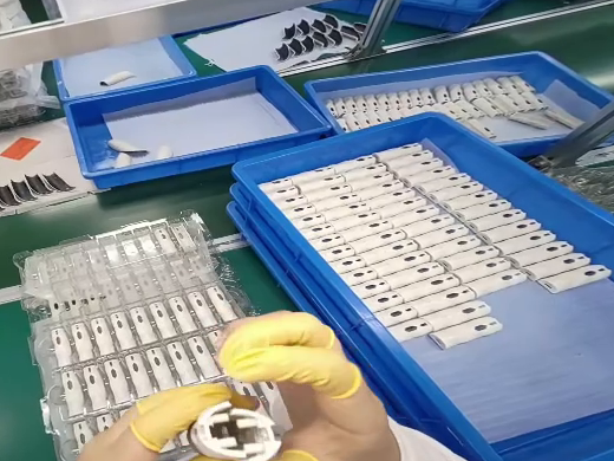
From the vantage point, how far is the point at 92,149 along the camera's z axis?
838 mm

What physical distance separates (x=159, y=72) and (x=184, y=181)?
564 millimetres

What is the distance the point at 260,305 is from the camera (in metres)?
0.675

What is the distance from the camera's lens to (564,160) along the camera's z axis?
3.343ft

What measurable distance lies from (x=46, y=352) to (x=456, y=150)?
31.46 inches

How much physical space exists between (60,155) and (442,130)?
79.5 cm

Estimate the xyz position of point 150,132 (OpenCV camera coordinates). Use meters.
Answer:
(-0.382, -0.341, 0.901)

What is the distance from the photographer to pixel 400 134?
770mm

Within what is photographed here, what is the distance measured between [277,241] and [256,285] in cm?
14.9

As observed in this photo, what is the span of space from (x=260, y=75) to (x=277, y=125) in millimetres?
214

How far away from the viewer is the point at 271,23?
1294 millimetres

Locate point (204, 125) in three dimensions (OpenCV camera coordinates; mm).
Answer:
(-254, -367, 967)

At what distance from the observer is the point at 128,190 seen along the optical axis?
82.2cm

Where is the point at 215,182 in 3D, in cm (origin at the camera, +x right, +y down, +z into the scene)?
(-20.9, -15.7, 90.0)

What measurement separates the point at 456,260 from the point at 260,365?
0.541 meters

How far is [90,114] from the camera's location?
89.6 centimetres

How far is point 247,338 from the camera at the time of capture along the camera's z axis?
0.536 feet

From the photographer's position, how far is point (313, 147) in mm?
689
